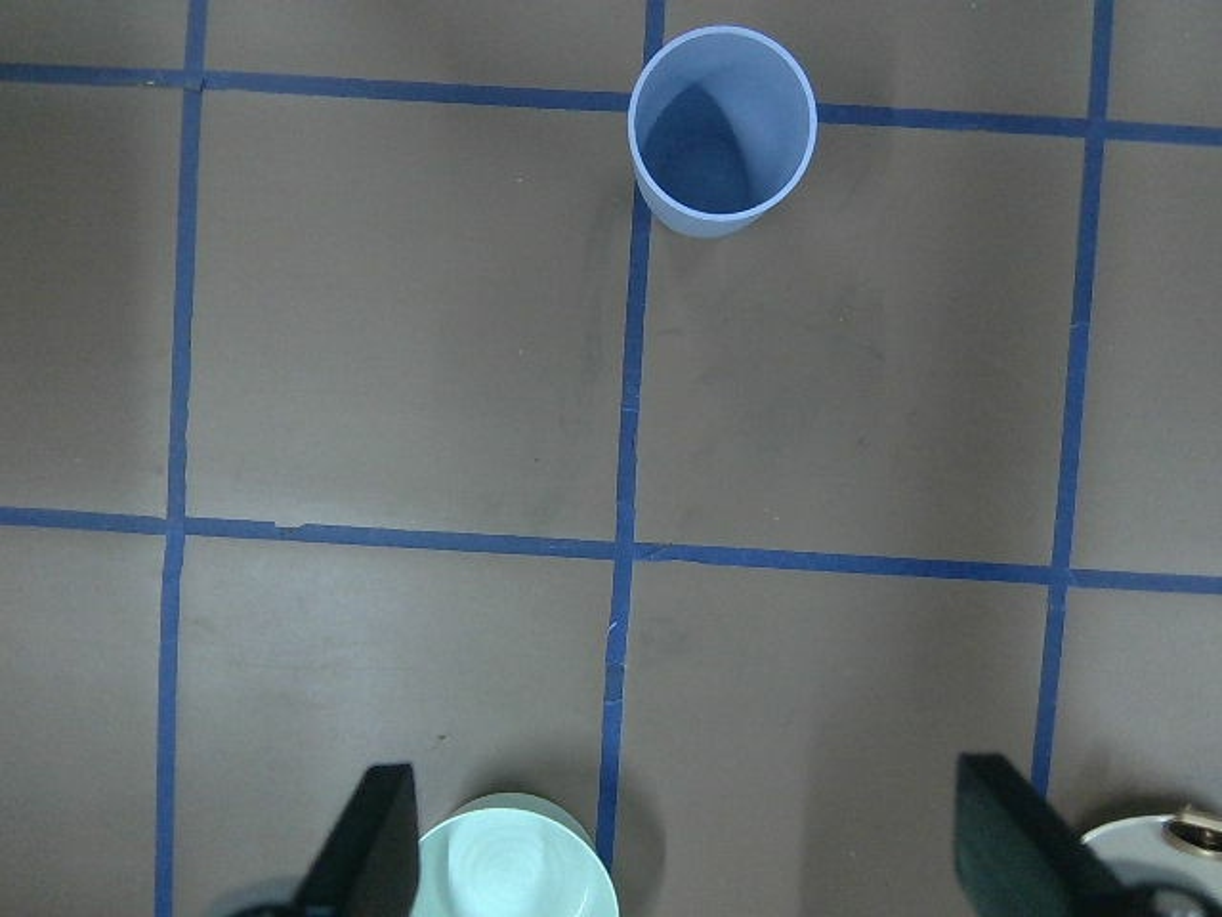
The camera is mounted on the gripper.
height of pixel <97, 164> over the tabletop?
It's 0.0 centimeters up.

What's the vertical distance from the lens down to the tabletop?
The camera is at 47.5 centimeters.

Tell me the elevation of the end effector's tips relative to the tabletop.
I'd estimate 31.9 centimeters.

